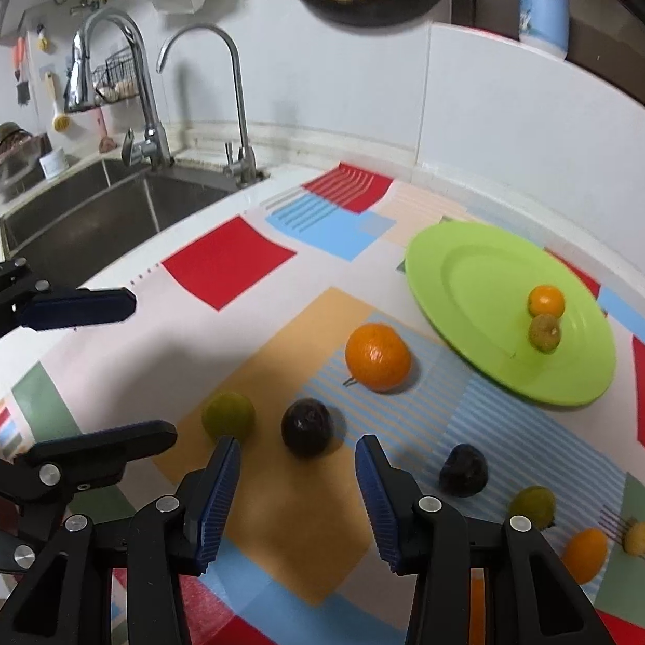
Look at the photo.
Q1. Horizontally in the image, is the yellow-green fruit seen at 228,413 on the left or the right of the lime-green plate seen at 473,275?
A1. left

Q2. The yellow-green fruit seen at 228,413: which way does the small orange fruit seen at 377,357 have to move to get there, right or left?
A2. left

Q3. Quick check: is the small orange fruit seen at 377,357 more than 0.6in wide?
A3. yes

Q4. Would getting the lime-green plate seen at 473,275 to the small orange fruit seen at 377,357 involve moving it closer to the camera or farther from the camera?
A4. closer

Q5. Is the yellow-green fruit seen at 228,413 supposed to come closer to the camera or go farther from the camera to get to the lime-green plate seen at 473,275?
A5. farther

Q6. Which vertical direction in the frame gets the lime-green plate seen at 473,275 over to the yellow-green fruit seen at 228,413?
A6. down

